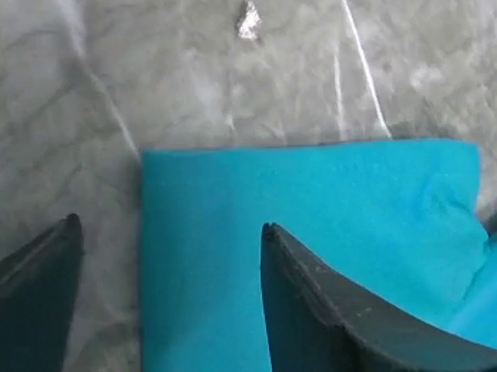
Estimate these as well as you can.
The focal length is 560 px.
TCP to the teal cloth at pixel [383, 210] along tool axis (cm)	4.1
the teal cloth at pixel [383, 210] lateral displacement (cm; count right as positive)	7.8
